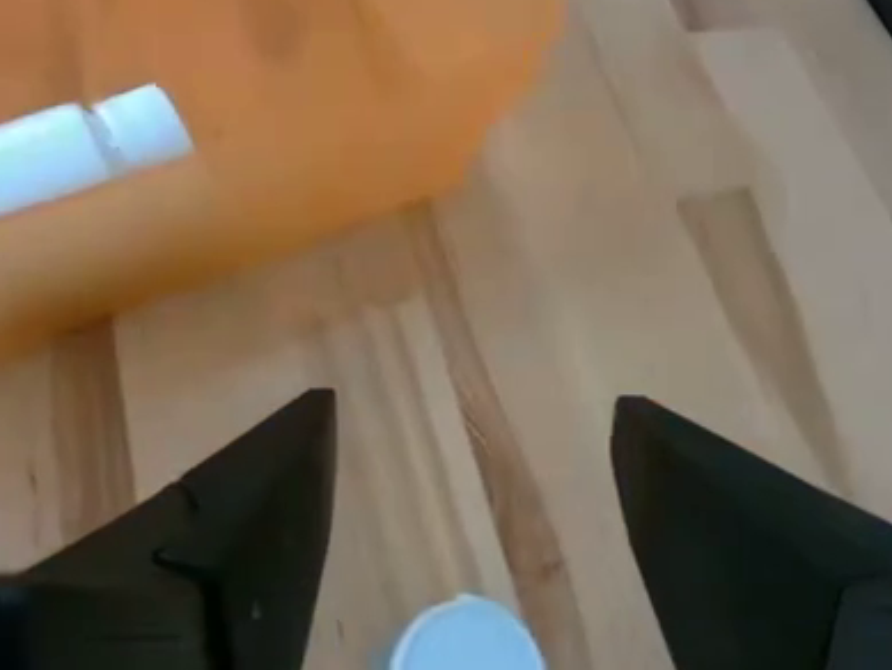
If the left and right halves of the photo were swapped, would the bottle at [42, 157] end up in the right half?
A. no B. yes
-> B
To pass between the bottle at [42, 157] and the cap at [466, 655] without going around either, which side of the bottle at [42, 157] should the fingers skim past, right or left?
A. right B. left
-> A
